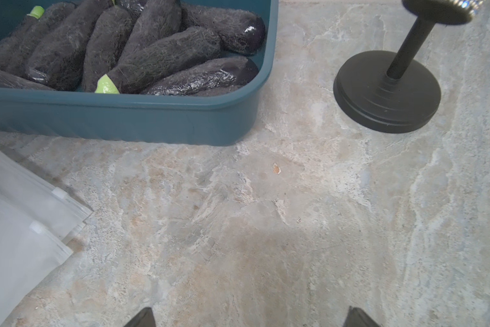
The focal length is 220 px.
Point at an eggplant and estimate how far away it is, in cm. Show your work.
Position in the image: (181, 51)
Edge pixels: (96, 89), (217, 35)
Size in pixels = √((217 - 96)² + (89 - 35)²) = 133 px
Actual size ≈ 14.1 cm
Depth = focal length · actual size / size in pixels = 220 · 14.1 / 133 = 23.3 cm
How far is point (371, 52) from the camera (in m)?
0.268
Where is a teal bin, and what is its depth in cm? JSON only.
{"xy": [215, 120], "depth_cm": 17.8}
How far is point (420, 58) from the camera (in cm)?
28.7
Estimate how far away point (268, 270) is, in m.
0.178
